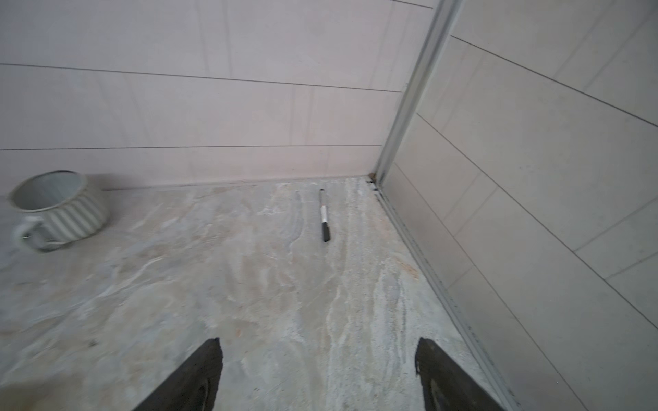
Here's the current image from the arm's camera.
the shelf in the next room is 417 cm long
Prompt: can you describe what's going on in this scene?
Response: a gripper's two dark fingers reach in from the bottom over a marbled surface with pale panelled walls behind it and to the right. a slim black and white pen or marker lies near the back, and a ridged mug sits off to the left. nothing is being held right now.

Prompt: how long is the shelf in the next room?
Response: the shelf in the next room is 417 cm long.

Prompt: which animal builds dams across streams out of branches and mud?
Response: beavers build dams out of branches and mud.

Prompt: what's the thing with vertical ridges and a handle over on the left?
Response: a ribbed mug

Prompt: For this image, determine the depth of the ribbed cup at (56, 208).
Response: 34.5 cm

